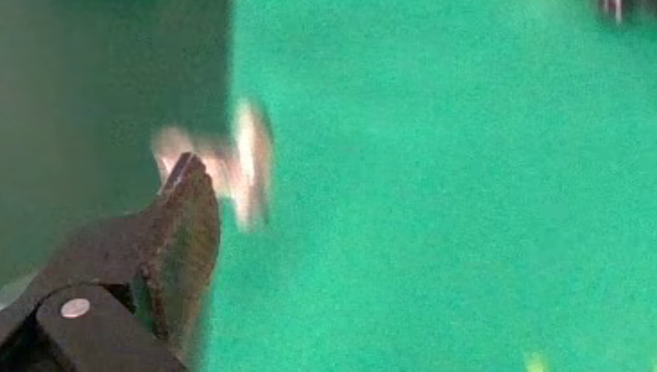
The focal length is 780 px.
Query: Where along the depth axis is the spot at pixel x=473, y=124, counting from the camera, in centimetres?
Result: 47.5 cm
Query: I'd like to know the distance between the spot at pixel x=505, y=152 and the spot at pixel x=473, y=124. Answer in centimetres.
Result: 2.8 cm
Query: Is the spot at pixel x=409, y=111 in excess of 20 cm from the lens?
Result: Yes
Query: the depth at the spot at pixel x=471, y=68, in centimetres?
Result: 49.9 cm
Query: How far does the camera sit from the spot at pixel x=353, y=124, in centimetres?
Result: 47.9 cm
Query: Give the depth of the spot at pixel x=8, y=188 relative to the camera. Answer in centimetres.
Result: 116.7 cm
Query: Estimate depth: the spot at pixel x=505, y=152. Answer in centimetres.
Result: 46.3 cm
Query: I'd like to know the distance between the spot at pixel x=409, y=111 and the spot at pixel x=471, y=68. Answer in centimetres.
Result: 5.5 cm
